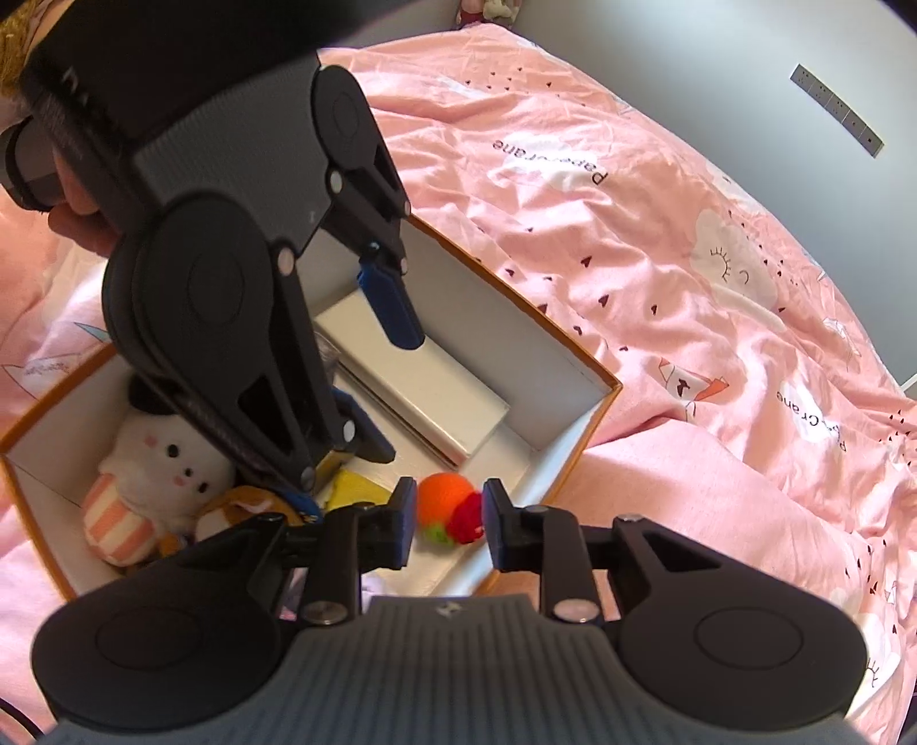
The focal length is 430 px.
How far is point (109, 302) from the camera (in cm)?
6.7
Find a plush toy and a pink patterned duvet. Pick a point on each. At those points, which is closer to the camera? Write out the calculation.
Plush toy: at (447, 497), depth ≈ 25.7 cm
Pink patterned duvet: at (759, 425), depth ≈ 38.6 cm
Depths: 25.7 < 38.6
Closer: plush toy
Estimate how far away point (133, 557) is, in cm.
17.9
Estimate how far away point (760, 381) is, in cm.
42.5
